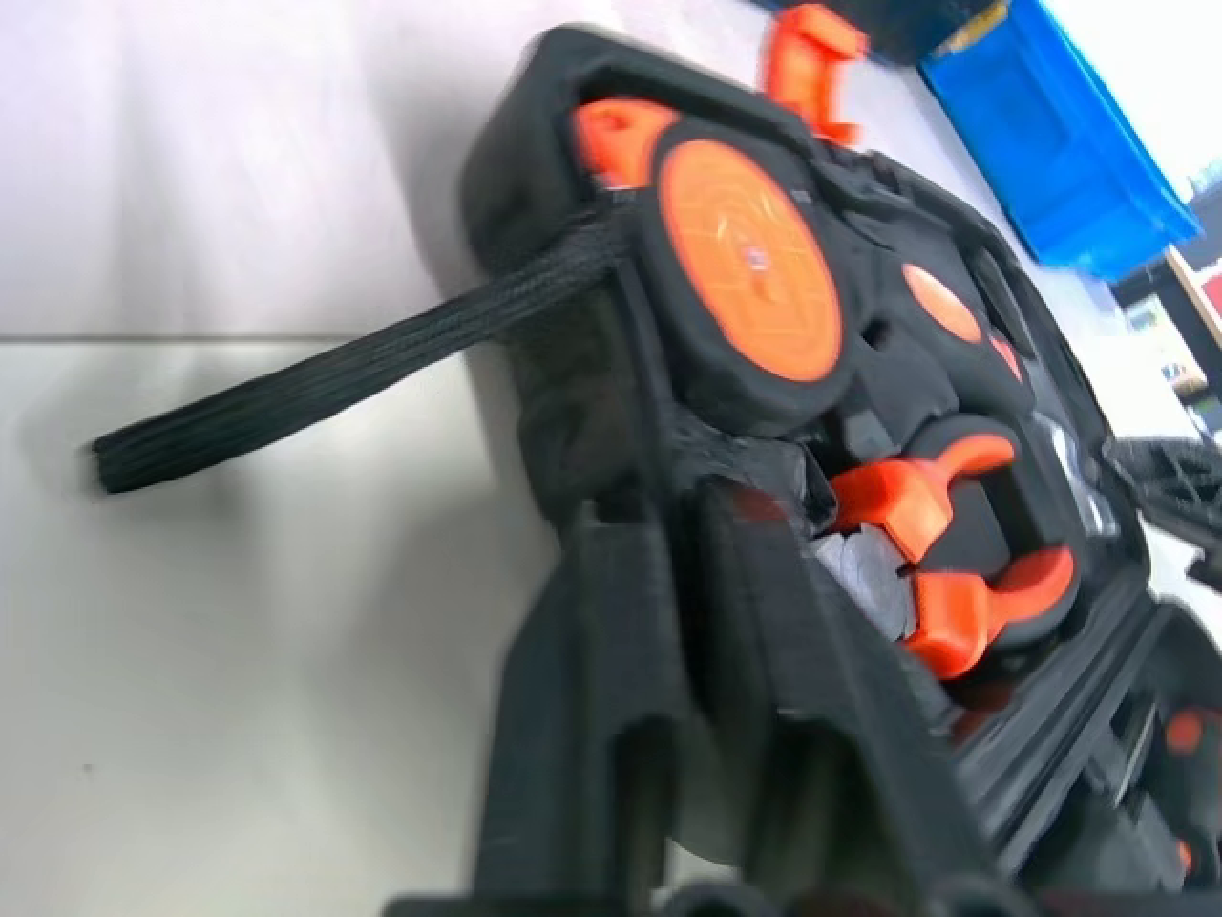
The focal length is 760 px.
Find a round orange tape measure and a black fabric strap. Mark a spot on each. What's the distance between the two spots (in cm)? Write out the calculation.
Round orange tape measure: pixel (747, 253), depth ~ 12.8 cm
Black fabric strap: pixel (365, 373), depth ~ 9.6 cm
Gap in the image plane ~ 6.0 cm
Depth gap = 12.8 - 9.6 = 3.2 cm
Distance = sqrt(gap in the image plane**2 + depth gap**2) = sqrt(6.0**2 + 3.2**2) = 6.8 cm
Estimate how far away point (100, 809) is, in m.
0.071
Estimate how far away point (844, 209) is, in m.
0.176
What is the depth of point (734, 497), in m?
0.091
